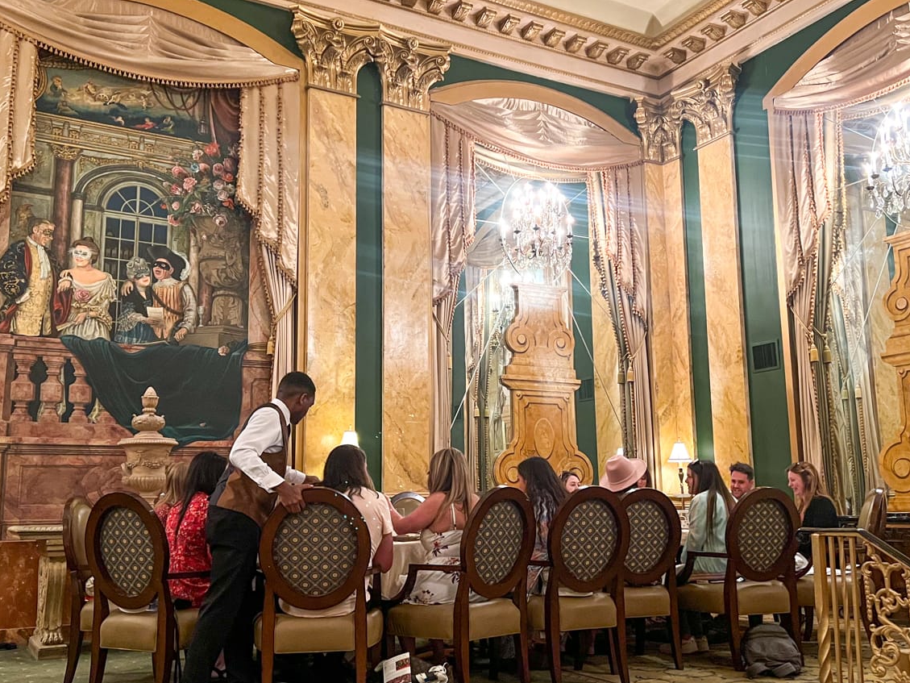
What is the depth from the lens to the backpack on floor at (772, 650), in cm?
484.4
